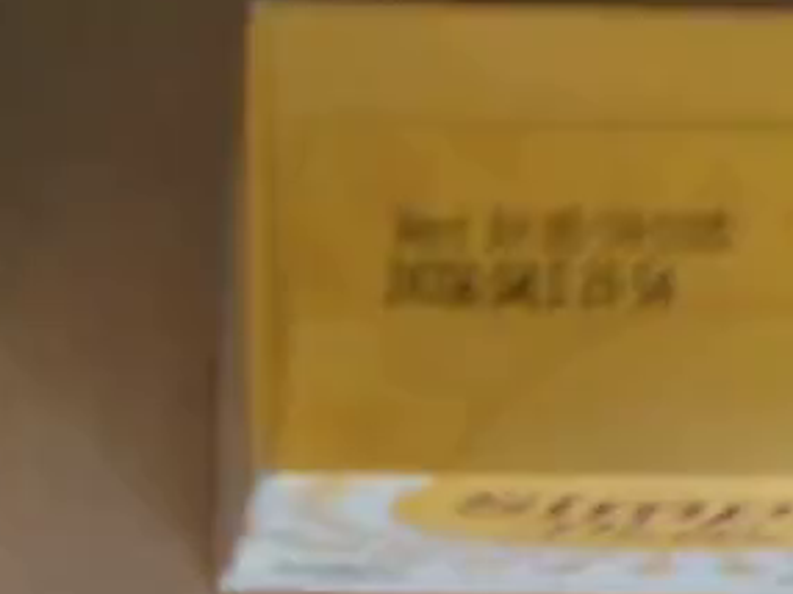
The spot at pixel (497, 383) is 13.5 cm above the tabletop.
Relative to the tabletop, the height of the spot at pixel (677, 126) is 13.3 cm.
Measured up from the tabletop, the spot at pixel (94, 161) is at 0.0 cm.
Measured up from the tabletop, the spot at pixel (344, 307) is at 13.5 cm.
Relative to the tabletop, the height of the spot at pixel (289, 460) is 13.4 cm.
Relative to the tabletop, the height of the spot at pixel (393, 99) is 13.5 cm.
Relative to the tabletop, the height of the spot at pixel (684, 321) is 13.3 cm.
